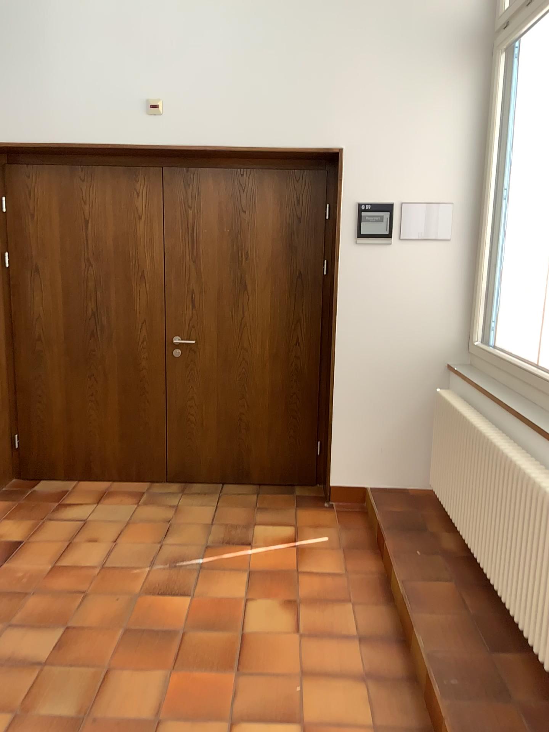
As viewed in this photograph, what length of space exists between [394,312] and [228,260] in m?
1.12

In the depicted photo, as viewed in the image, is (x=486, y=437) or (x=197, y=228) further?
(x=197, y=228)

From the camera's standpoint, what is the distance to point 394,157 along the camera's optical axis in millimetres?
3582

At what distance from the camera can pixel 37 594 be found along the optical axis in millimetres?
2797

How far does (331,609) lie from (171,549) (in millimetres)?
961

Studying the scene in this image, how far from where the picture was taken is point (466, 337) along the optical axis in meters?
3.76

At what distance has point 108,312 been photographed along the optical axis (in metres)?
4.05

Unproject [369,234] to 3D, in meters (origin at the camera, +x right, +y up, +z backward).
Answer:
(0.57, 0.74, -3.66)

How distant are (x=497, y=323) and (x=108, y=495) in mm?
2690

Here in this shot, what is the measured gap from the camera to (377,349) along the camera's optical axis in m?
3.79

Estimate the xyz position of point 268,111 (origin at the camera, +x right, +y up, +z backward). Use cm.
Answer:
(-3, 144, -356)

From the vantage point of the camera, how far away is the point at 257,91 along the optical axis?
11.6 ft

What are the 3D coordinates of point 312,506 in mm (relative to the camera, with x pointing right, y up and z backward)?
(243, -938, -3857)

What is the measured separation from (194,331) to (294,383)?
75 cm

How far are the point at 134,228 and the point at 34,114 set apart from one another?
87cm

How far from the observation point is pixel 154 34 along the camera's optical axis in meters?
3.49

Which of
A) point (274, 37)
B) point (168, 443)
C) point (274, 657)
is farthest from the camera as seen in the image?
point (168, 443)

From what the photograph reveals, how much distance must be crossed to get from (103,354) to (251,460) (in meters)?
1.24

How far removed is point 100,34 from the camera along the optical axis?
3502 millimetres

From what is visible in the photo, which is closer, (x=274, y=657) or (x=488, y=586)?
(x=274, y=657)

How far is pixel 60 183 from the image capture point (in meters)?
3.92

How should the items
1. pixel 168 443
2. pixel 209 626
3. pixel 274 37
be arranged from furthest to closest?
pixel 168 443 > pixel 274 37 > pixel 209 626

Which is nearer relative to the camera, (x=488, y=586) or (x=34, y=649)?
(x=34, y=649)
